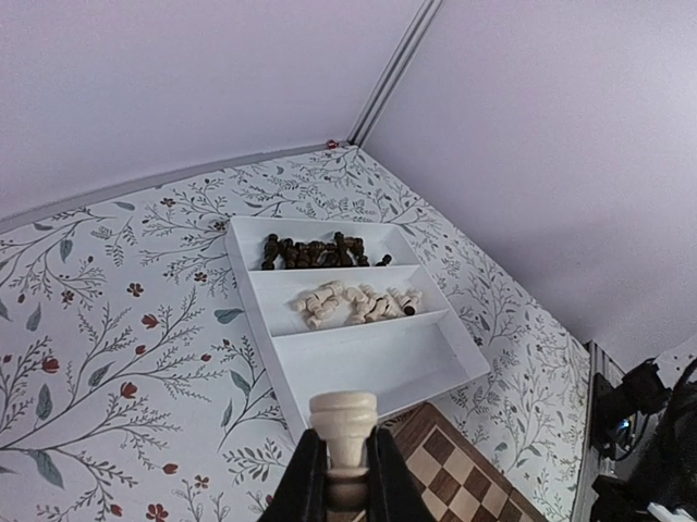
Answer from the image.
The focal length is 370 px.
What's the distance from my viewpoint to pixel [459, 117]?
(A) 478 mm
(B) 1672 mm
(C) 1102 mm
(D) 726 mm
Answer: (D) 726 mm
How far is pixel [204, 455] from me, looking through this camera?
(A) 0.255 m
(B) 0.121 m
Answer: (A) 0.255 m
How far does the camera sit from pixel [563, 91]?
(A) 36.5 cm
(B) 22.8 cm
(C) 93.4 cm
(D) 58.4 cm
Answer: (D) 58.4 cm
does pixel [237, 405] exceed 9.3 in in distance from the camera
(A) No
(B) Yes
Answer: (B) Yes
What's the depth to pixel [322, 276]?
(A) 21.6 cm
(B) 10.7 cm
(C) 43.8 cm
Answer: (C) 43.8 cm
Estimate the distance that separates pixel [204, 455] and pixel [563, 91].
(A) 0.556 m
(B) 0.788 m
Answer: (B) 0.788 m
